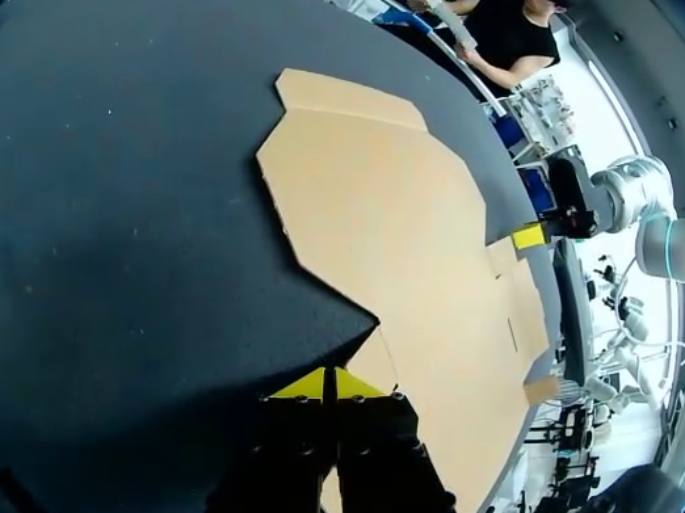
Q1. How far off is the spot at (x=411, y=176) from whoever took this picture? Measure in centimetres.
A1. Looks like 21.3 centimetres.

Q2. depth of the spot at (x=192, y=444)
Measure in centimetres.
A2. About 7.2 centimetres from the camera.

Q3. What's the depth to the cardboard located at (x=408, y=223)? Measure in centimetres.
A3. It's 18.8 centimetres away.

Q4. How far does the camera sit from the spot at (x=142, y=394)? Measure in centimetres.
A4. I'd say 6.8 centimetres.

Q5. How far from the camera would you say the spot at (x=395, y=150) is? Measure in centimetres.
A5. It's about 21.2 centimetres away.

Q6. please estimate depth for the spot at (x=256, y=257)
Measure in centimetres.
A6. Roughly 11.4 centimetres from the viewpoint.

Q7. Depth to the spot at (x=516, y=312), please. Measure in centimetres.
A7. The depth is 28.2 centimetres.

